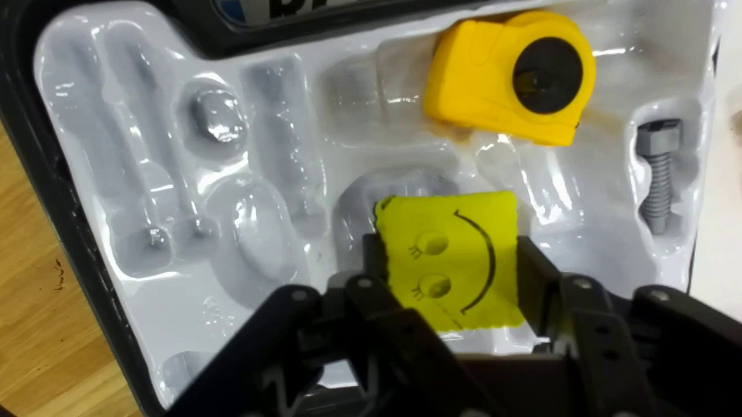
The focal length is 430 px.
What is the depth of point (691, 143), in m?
0.179
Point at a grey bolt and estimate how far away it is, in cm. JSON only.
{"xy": [658, 139], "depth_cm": 17.6}
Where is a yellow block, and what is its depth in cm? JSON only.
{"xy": [449, 235], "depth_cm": 15.7}
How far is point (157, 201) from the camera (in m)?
0.181
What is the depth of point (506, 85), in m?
0.171
